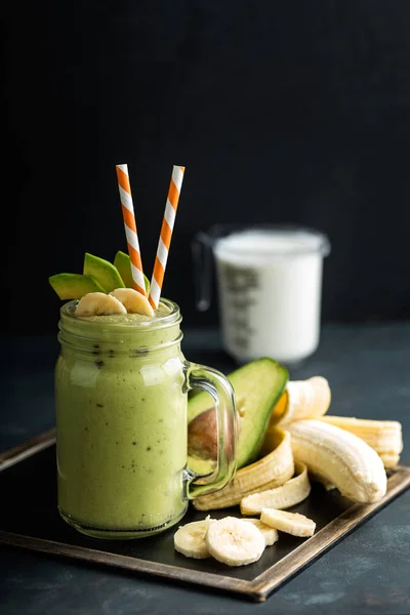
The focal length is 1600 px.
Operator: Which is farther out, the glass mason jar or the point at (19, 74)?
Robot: The point at (19, 74)
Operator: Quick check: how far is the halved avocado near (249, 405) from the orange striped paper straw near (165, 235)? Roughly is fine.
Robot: 139 millimetres
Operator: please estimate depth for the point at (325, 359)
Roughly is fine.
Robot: 1324 millimetres
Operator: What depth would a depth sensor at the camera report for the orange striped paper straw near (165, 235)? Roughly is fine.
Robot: 923 millimetres
